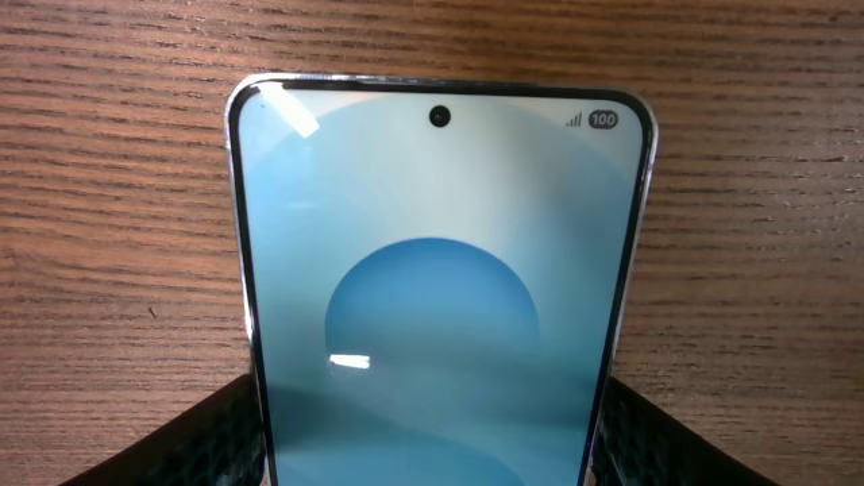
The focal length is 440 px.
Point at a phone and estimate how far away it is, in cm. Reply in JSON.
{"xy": [439, 196], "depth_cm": 7.1}
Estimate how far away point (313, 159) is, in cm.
6.9
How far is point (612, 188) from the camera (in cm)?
7.1
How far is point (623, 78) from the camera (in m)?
0.08
